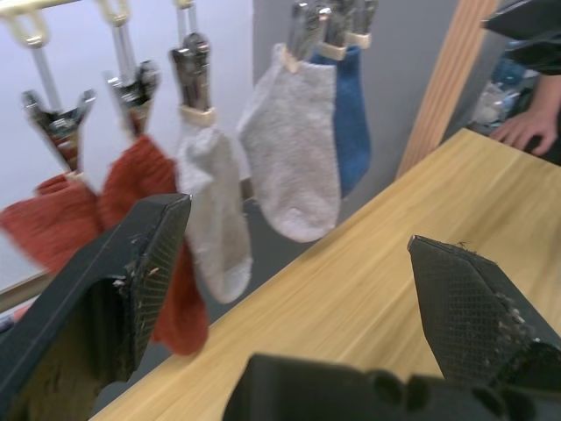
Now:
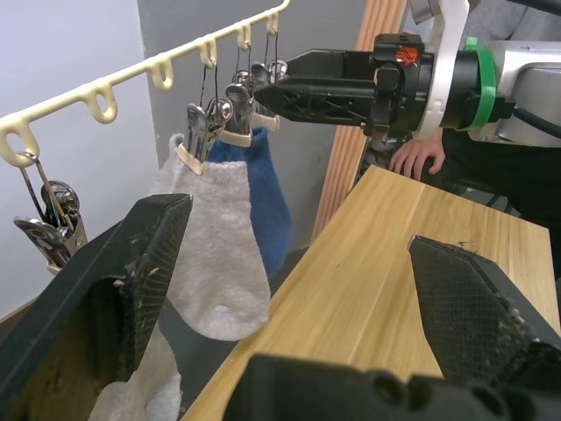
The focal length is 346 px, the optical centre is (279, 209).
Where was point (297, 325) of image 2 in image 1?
[361, 249]
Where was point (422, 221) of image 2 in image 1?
[510, 184]
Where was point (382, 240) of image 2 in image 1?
[461, 194]
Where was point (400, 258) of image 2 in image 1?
[476, 211]
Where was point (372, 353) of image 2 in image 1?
hidden
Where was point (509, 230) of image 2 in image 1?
out of view
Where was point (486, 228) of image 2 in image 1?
out of view
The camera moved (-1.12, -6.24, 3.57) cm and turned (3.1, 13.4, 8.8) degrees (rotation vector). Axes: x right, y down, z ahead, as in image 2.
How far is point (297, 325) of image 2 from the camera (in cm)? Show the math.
Same point in image 1: (361, 249)
Lens distortion: small
Corrected for the turn = (361, 249) rotated by (-3.1, -13.4, -8.8) degrees = (286, 260)
Disparity in y = 260 − 325 = -65 px
Pixels from centre = 260 − 209 = 51 px
Depth = (focal length × move down − pixels from centre × move ahead) / disparity = (346 × (-6.24) − 51 × 3.57) / (-65) = (-2159.04 − 182.07) / (-65) = -2341.11 / (-65) = 36.0 cm
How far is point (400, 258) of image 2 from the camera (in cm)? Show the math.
Same point in image 1: (476, 211)
Lens distortion: small
Corrected for the turn = (476, 211) rotated by (-3.1, -13.4, -8.8) degrees = (380, 207)
Disparity in y = 207 − 258 = -51 px
Pixels from centre = 207 − 209 = -2 px
Depth = (focal length × move down − pixels from centre × move ahead) / disparity = (346 × (-6.24) − (-2) × 3.57) / (-51) = (-2159.04 − (-7.14)) / (-51) = -2151.9 / (-51) = 42.2 cm
